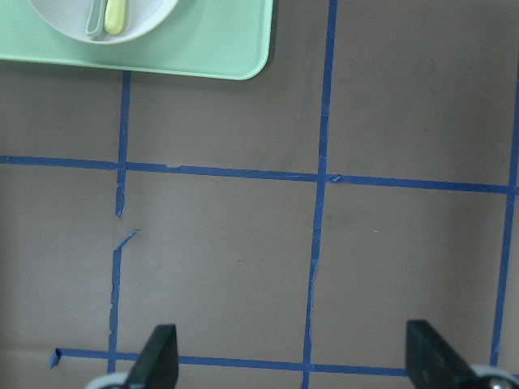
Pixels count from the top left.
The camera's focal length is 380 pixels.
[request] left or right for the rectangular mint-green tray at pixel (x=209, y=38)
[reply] left
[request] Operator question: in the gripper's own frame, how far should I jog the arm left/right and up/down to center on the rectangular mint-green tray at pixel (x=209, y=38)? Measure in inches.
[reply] left 3.0 / up 8.4
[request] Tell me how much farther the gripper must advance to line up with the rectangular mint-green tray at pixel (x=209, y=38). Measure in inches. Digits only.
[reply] 12.3
